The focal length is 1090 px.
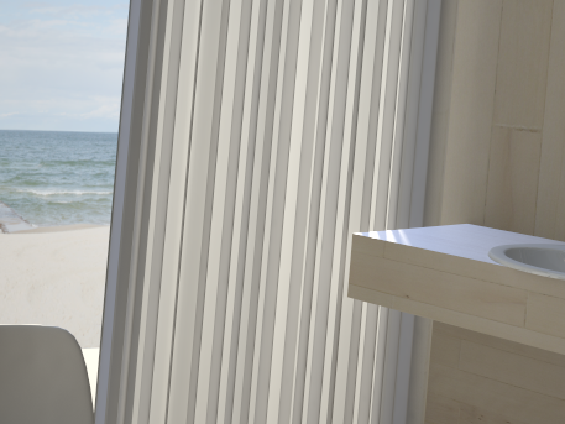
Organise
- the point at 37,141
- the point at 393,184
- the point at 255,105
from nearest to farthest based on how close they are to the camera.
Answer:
the point at 255,105 → the point at 393,184 → the point at 37,141

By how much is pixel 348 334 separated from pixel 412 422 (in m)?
0.45

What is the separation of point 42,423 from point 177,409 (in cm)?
63

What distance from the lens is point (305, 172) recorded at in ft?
9.77

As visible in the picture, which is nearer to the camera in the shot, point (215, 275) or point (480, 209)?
point (215, 275)

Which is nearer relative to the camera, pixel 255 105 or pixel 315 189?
pixel 255 105

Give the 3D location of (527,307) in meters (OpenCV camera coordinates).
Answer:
(0.59, 0.23, 2.65)

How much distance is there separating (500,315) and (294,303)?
0.59m

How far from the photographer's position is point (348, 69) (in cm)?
304

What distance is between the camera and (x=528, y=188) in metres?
3.25

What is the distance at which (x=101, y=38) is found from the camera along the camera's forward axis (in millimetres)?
13064

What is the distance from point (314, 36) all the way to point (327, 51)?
0.07 metres

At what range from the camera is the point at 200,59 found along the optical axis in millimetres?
2748

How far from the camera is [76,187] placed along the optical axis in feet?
43.4

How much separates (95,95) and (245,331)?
10.5 metres

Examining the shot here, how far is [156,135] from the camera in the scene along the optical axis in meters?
2.66

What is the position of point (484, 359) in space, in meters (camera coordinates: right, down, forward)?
(0.59, 0.43, 3.24)

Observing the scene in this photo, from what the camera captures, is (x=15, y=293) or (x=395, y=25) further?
(x=15, y=293)

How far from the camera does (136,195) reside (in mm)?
2619

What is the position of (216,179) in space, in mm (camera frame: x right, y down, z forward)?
(-164, -83, 2816)

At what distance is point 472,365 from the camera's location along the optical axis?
3.27m

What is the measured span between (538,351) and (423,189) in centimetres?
60

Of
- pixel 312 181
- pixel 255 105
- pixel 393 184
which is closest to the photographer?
pixel 255 105
